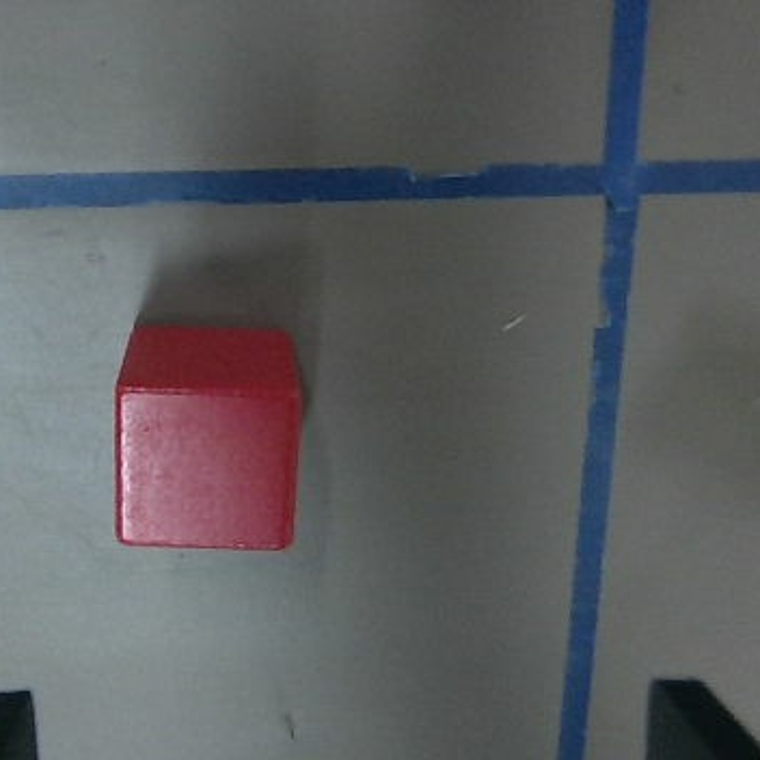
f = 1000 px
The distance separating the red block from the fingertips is 11.2 centimetres.
